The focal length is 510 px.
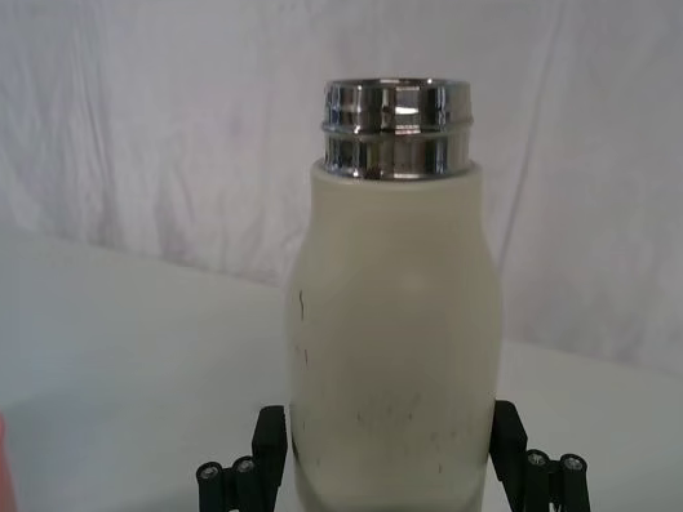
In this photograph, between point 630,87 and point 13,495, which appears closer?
point 13,495

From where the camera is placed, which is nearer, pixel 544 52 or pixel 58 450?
pixel 58 450

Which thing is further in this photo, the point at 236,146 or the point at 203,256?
the point at 203,256

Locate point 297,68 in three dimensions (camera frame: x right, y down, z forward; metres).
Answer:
(-0.043, -0.186, 0.504)

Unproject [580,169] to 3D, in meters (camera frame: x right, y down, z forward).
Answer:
(0.198, -0.072, 0.410)

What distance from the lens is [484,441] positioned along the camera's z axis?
0.150m

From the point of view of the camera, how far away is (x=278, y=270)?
1.987 feet

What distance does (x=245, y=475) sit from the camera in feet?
0.488

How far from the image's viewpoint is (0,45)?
2.272 ft

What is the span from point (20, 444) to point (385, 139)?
33.2 centimetres

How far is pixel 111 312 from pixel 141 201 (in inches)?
8.85

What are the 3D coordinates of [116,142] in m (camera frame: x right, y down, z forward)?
(-0.284, -0.144, 0.656)

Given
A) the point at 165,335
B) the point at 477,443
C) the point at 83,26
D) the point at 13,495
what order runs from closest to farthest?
the point at 477,443 → the point at 13,495 → the point at 165,335 → the point at 83,26

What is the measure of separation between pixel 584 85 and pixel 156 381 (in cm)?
40.1

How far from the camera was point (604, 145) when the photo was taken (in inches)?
15.59

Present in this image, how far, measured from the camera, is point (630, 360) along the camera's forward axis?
0.443m

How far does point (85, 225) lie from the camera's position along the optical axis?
2.422 feet

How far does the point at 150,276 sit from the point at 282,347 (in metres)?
0.215

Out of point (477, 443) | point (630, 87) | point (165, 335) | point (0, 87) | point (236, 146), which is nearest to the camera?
point (477, 443)

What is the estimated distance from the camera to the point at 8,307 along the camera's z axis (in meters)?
0.503

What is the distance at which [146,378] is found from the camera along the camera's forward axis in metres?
0.391

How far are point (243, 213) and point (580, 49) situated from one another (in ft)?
1.269

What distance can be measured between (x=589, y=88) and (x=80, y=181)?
640 mm
